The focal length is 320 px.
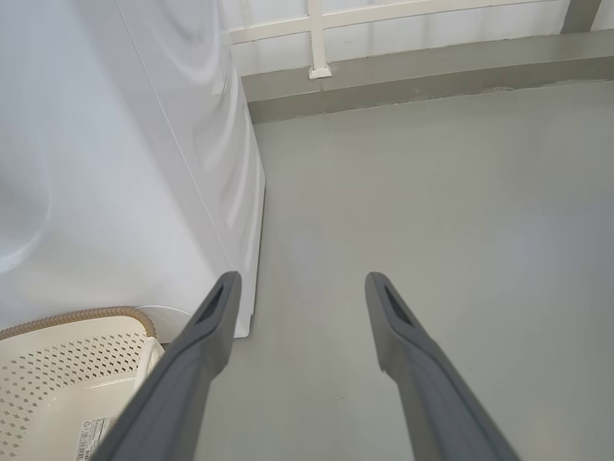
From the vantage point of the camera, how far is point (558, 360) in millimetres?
404

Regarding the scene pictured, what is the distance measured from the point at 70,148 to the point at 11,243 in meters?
0.17

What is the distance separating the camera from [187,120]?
33.0 centimetres

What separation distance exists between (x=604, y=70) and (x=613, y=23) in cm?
31.7

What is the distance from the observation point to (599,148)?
0.67 metres

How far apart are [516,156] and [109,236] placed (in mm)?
771

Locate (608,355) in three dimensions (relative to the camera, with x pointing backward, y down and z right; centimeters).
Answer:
(-39.9, 16.1, 39.3)

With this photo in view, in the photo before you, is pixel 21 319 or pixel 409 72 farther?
pixel 409 72

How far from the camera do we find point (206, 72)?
1.353 feet

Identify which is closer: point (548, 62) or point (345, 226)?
point (345, 226)

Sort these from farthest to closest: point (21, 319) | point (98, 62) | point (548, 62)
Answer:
point (548, 62) > point (21, 319) > point (98, 62)

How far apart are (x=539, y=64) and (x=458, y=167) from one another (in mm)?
507

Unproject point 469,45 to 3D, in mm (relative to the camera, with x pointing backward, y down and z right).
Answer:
(-1064, -591, 522)

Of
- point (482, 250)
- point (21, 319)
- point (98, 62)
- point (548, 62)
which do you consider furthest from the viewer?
point (548, 62)

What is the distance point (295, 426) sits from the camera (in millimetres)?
395

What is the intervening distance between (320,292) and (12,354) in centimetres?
46.4

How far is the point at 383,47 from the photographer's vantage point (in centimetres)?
112.3

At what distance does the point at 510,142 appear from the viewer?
0.73m

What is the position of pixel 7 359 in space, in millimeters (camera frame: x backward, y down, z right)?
(-403, 181, -424)

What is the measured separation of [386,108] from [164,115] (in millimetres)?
805

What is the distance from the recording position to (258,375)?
451 millimetres

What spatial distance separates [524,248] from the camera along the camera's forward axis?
0.53 metres

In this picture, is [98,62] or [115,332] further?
[115,332]
